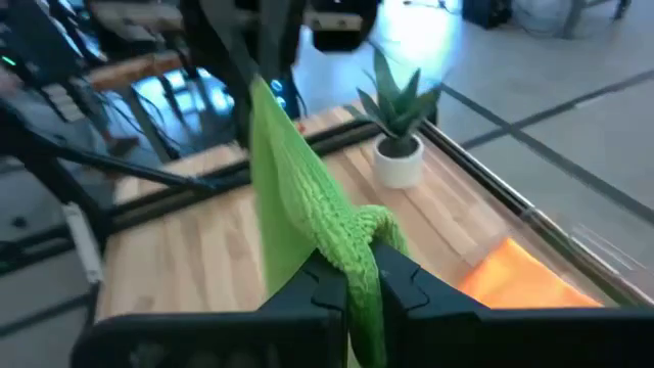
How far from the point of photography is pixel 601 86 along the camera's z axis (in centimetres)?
231.6

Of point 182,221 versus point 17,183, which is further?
point 17,183

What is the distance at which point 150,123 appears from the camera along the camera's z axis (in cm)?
163.2

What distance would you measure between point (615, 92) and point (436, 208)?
8.149ft

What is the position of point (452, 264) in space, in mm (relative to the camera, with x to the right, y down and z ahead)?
(205, 129, 535)

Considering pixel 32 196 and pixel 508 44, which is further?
pixel 508 44

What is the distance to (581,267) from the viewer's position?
1.593 feet

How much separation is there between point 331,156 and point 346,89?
7.080 ft

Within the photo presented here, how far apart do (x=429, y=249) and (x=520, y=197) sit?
197 mm

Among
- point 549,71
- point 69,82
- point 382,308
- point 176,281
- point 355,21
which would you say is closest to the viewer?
point 382,308

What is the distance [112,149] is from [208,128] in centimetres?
68.7

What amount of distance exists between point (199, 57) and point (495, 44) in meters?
3.486

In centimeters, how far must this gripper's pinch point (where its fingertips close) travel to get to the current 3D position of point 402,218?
52.9

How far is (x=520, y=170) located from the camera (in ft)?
6.111

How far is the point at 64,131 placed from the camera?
5.277 ft

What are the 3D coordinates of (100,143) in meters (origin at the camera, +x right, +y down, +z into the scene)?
(-1.515, -0.275, 2.211)

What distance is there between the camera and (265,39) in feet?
0.648

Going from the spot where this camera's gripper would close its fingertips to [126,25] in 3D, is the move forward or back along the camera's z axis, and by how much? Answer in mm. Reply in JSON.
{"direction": "forward", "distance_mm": 83}

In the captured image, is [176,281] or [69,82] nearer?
[176,281]

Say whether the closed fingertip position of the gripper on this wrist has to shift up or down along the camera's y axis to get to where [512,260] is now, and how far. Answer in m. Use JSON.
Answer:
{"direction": "down", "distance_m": 0.085}

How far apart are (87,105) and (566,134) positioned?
104.34 inches

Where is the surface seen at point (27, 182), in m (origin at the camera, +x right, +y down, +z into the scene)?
(-2.120, -0.014, 2.327)

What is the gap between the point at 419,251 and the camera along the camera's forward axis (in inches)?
22.04

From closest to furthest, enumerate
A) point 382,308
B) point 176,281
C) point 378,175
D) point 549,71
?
point 382,308 < point 176,281 < point 378,175 < point 549,71

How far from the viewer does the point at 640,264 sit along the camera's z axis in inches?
53.15

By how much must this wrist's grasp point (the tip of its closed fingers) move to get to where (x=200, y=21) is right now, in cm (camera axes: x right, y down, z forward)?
(-8.4, -11.4, 8.4)

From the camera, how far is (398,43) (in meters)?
3.408
